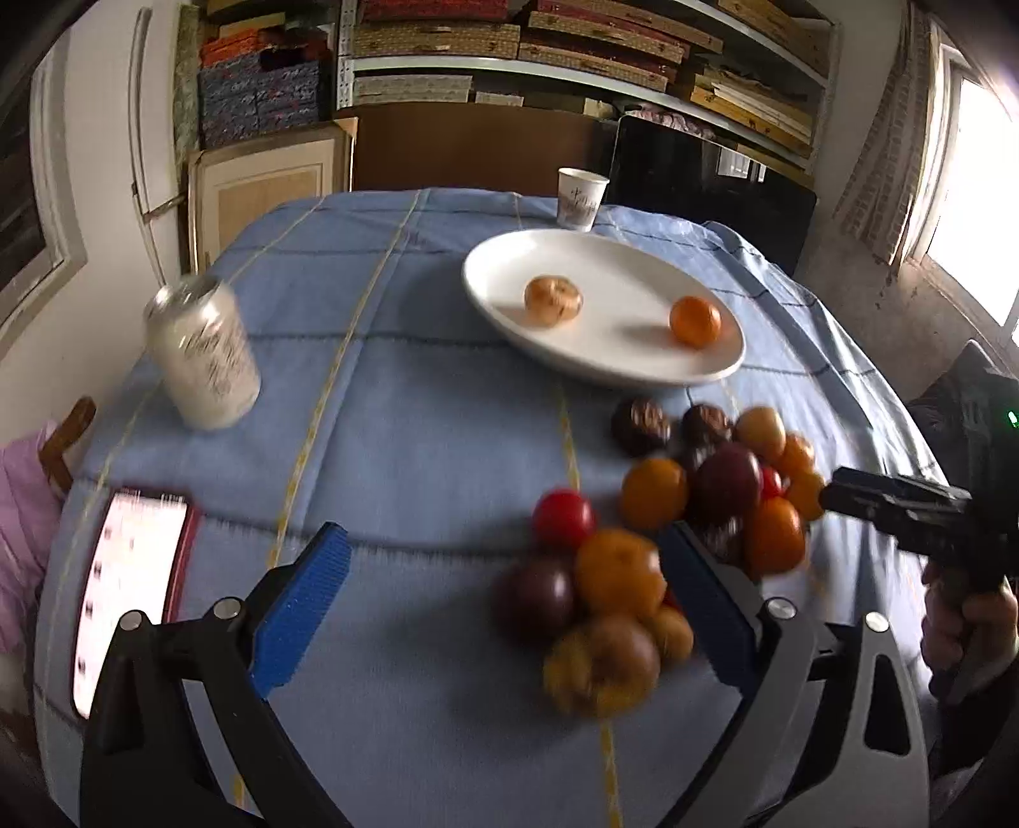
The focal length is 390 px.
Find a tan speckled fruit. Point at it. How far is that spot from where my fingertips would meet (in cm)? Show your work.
Where the fingertips would meet: at (502, 522), depth ~ 13.1 cm
Tan speckled fruit: at (553, 301), depth ~ 28.3 cm
Ahead = object depth - fingertip depth = 28.3 - 13.1 = 15.2 cm
Right of the fingertips ~ 3.7 cm
Down from the fingertips ~ -12.4 cm
Straight-line distance = sqrt(ahead**2 + right**2 + down**2) = sqrt(15.2**2 + 3.7**2 + (-12.4)**2) = 20.0 cm
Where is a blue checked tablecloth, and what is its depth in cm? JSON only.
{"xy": [414, 395], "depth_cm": 25.0}
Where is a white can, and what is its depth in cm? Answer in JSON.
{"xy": [204, 357], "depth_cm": 17.1}
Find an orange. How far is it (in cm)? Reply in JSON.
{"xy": [696, 320], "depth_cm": 29.5}
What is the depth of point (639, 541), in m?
0.154
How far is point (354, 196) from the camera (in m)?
0.540
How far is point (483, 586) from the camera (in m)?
0.173
